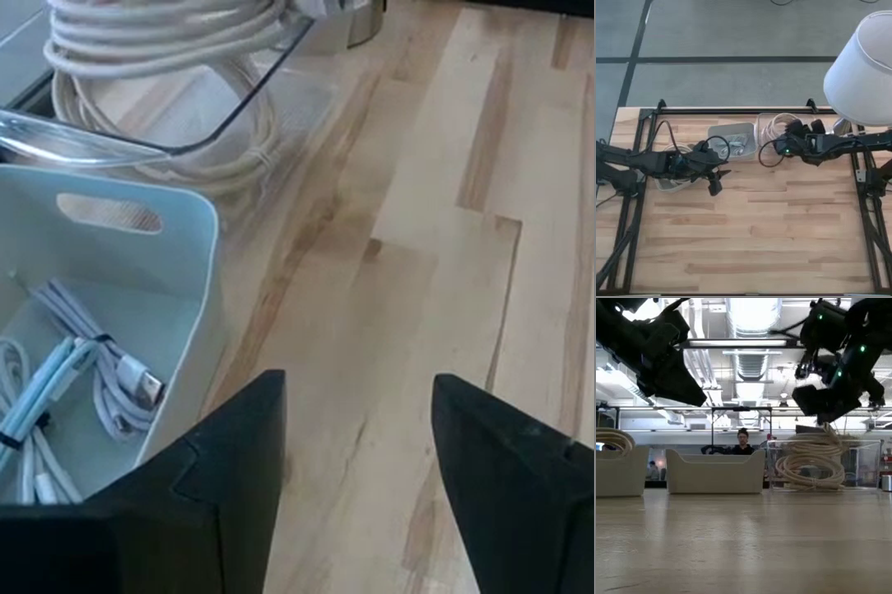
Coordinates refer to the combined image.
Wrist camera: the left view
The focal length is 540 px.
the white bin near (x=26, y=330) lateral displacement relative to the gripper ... left 16.6 cm
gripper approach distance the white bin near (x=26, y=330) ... 17.0 cm
